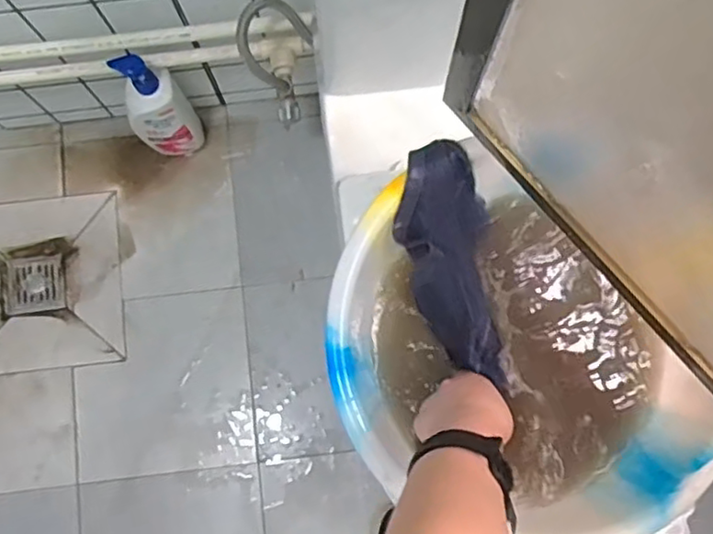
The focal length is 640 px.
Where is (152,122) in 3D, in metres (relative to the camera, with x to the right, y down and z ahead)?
(-0.315, -0.223, 0.981)

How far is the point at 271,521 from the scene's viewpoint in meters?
1.04

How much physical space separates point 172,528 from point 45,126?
28.41 inches

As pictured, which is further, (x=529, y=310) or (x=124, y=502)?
(x=124, y=502)

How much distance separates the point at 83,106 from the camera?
1085 millimetres

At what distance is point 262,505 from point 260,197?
1.725 feet

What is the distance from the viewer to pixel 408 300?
628 mm

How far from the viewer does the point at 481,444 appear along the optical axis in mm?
425

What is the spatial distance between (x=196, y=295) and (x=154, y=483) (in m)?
0.31

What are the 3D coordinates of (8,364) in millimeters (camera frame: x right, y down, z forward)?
(-586, 165, 1073)

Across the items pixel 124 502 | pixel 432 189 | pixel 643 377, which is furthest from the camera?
pixel 124 502

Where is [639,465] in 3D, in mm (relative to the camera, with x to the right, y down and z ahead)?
(258, 181, 581)

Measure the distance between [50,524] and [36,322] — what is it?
34.6cm

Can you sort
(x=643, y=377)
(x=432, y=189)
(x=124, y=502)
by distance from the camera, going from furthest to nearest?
(x=124, y=502) → (x=643, y=377) → (x=432, y=189)

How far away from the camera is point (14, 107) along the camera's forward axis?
1.09m

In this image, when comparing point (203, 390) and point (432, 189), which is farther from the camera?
point (203, 390)

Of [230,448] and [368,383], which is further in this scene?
[230,448]

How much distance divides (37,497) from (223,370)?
1.236 feet

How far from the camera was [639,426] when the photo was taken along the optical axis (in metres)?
0.61

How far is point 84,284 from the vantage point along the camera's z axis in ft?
3.57

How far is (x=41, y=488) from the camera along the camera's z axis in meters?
1.04

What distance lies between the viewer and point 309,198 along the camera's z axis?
3.829 ft

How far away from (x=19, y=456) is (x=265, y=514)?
1.359 ft
